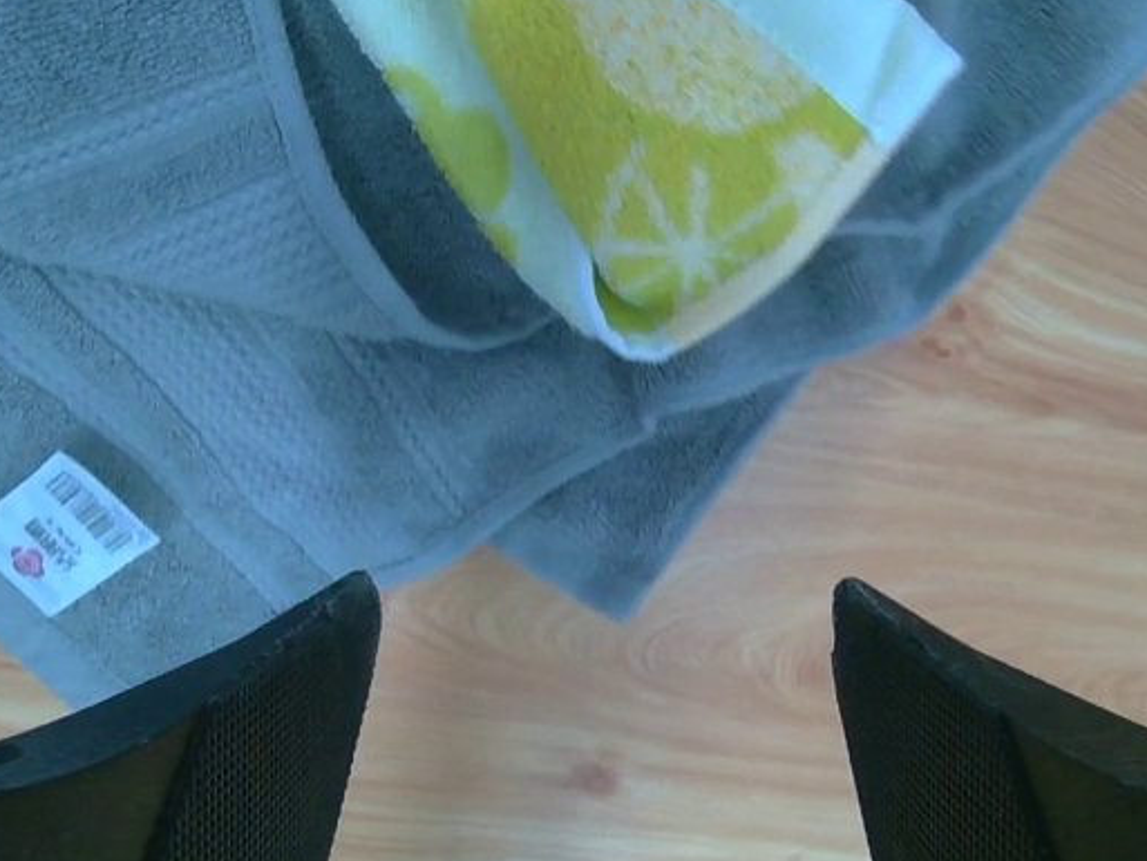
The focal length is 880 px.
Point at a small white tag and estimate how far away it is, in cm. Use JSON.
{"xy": [61, 535], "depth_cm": 21.3}
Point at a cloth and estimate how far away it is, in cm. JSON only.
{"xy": [662, 103], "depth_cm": 14.6}
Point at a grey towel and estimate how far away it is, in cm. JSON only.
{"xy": [179, 256], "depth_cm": 17.0}
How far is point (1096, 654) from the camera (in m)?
0.292
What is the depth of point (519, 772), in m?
0.270
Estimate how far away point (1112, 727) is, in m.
0.085
